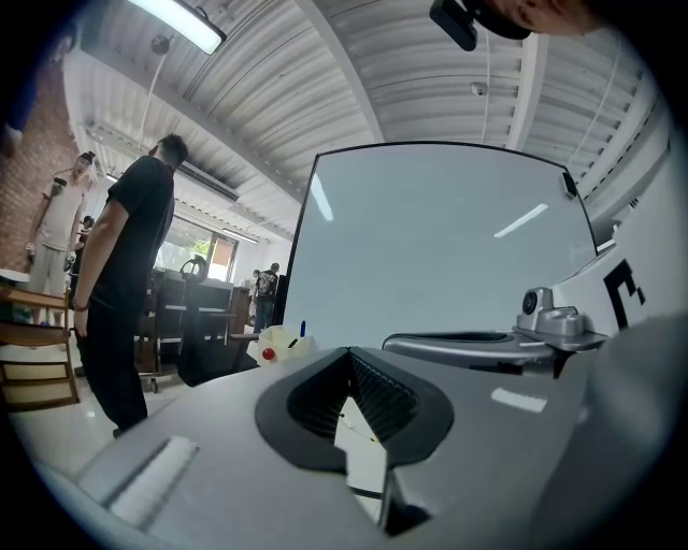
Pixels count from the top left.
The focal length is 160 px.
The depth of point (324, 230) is 524mm.
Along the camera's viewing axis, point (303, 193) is 2775mm out.
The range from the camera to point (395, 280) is 418mm.
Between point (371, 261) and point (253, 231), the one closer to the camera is point (371, 261).
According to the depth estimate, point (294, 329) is 480mm from the camera.
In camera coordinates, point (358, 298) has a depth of 439mm.
